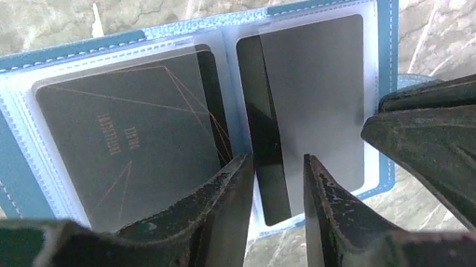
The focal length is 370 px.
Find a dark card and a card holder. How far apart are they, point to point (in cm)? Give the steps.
Dark card: at (140, 135), depth ~ 12.9 cm
Card holder: at (119, 122), depth ~ 12.5 cm
Gap in the image plane ~ 0.7 cm
Depth gap = 12.9 - 12.5 = 0.4 cm
Straight-line distance = sqrt(gap in the image plane**2 + depth gap**2) = sqrt(0.7**2 + 0.4**2) = 0.8 cm
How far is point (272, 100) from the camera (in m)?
0.15
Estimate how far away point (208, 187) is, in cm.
10.7
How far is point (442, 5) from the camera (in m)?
0.17
